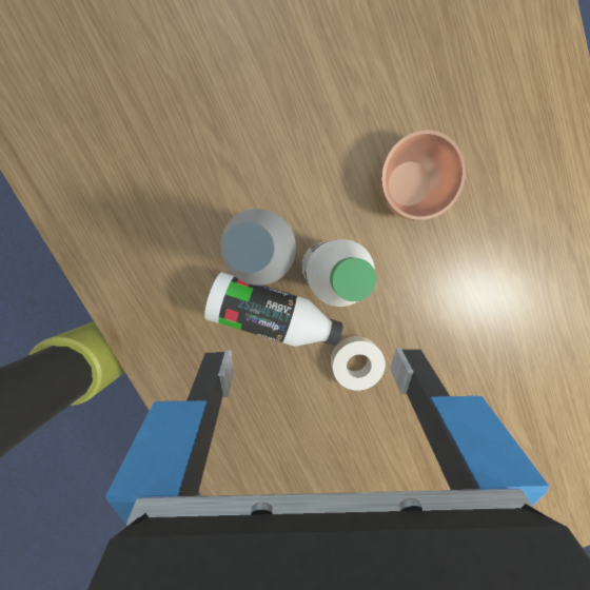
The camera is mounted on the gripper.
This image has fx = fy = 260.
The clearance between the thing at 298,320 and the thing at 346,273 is 15 millimetres.
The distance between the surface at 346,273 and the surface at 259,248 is 61 millimetres.
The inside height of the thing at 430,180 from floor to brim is 34 millimetres.
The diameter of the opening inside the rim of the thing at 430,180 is 81 millimetres.
